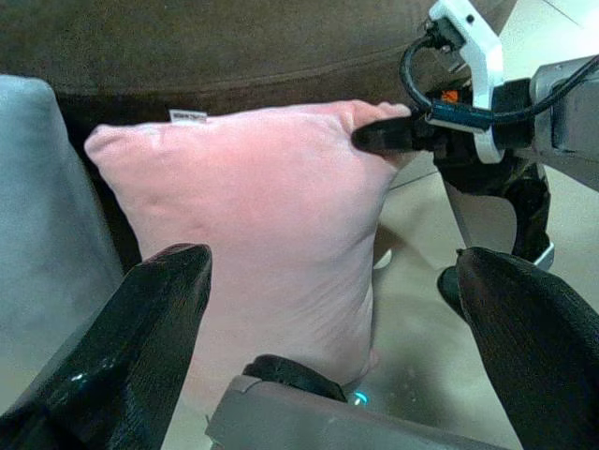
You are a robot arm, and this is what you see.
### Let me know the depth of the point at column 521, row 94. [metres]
approximately 0.244 m

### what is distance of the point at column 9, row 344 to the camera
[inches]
approximately 15.3 in

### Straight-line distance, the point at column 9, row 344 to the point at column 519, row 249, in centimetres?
approximately 55.5 cm

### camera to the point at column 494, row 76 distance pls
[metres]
approximately 0.248 m

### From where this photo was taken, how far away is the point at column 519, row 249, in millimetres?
approximately 425 mm

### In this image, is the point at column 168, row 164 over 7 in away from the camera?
yes

